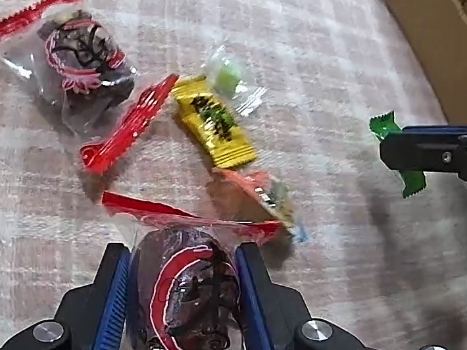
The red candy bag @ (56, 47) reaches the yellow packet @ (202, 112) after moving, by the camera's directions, 6 cm to the right, 2 cm down and 3 cm forward.
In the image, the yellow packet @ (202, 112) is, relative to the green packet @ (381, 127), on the left.
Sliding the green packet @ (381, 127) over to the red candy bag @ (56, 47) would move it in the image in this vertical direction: up.
